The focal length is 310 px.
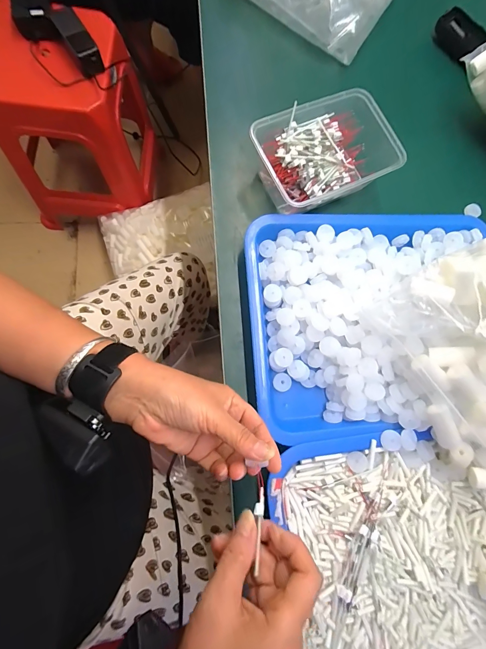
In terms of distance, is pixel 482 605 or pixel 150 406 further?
pixel 482 605

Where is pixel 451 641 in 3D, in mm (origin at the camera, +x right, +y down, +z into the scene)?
(203, 309, 306)

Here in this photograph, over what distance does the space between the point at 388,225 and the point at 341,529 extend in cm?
35.4

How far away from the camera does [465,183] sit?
1.686 feet

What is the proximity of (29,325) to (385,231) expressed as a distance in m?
0.40

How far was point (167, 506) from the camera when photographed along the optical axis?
477 mm

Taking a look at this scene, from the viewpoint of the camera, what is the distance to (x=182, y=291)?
612 millimetres

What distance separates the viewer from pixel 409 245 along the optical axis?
0.41m

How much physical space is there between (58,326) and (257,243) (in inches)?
9.10

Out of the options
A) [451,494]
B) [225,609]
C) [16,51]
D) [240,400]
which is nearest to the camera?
[225,609]

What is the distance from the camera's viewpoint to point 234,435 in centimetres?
25.8

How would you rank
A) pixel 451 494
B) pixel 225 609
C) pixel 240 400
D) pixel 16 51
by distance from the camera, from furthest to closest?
pixel 16 51 > pixel 451 494 > pixel 240 400 > pixel 225 609

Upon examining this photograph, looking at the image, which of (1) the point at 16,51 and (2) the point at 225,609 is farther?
(1) the point at 16,51

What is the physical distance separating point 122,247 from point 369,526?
0.91 meters

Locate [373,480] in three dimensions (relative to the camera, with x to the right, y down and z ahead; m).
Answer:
(0.137, 0.164, 0.331)

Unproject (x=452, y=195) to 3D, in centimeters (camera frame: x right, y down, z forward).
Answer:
(34.9, -21.5, 52.3)

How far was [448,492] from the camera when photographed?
13.26 inches

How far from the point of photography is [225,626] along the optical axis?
0.673 ft

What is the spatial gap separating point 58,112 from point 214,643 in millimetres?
945

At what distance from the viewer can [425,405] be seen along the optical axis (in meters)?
0.33

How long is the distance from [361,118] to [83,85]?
2.183 feet

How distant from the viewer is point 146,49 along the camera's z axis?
1.29 metres

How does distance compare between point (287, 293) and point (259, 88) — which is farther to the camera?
point (259, 88)
